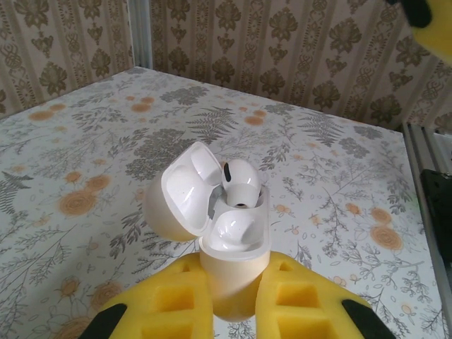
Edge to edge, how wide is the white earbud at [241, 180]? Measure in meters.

0.014 meters

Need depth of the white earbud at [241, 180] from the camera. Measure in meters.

0.103 meters

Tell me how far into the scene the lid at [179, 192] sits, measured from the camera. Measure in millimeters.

79 millimeters

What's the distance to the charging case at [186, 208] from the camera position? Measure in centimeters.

7.7 centimeters

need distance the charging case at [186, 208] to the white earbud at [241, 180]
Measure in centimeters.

3.1 centimeters

